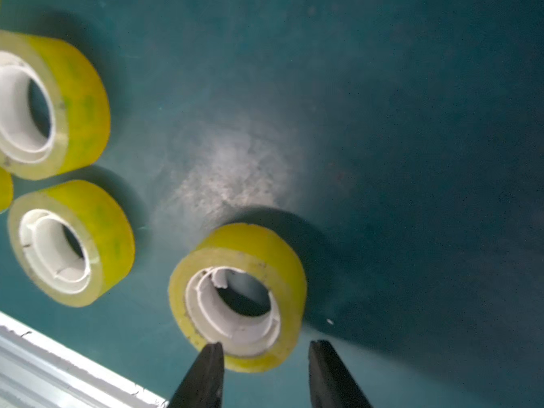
The end effector reaches the yellowish roll at pixel (242, 248) with its fingertips after moving 0.6 centimetres left, 4.0 centimetres up and 1.0 centimetres forward.
To line up with the tape roll at pixel (9, 61), the gripper must shift left.
The approach depth from the fingertips to the tape roll at pixel (9, 61) is about 4.0 centimetres.
